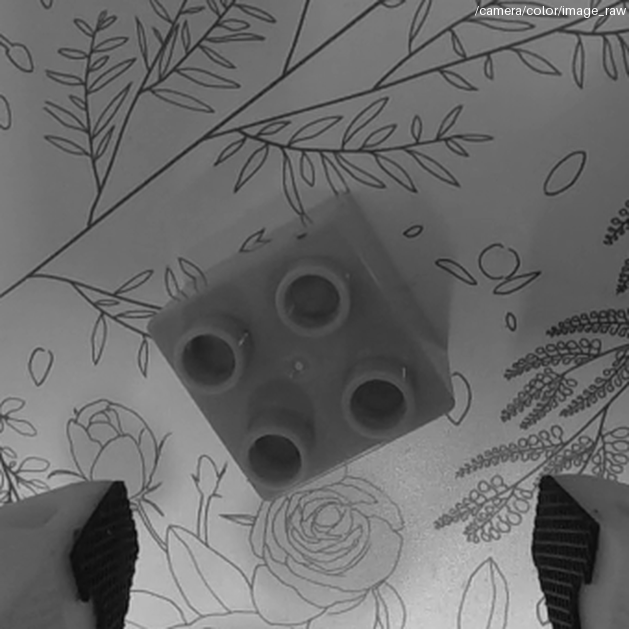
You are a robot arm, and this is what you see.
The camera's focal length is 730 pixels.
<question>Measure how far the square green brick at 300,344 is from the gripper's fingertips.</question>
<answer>About 22 mm.</answer>
